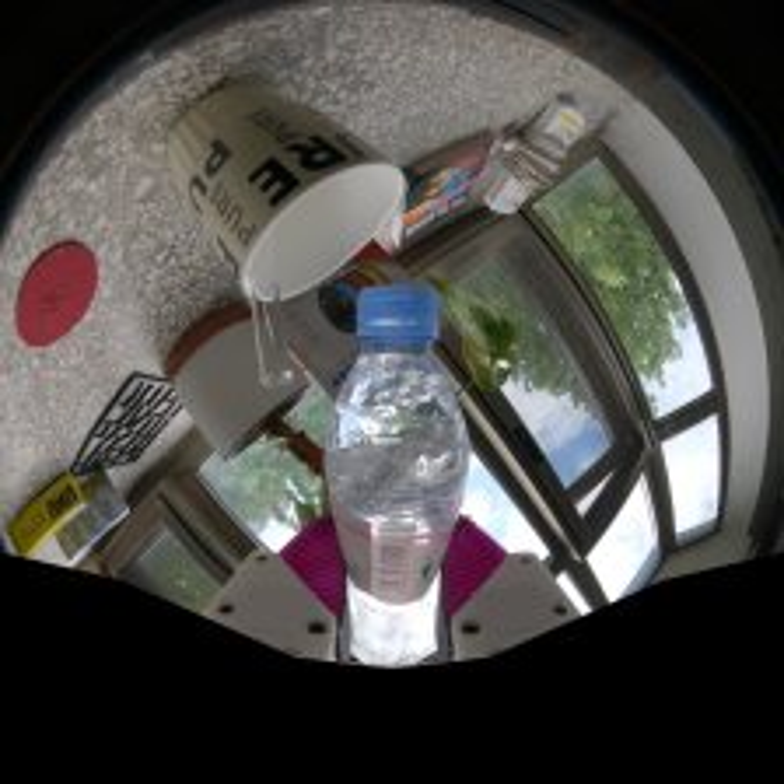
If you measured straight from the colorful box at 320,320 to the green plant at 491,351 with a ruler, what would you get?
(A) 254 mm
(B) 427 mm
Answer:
A
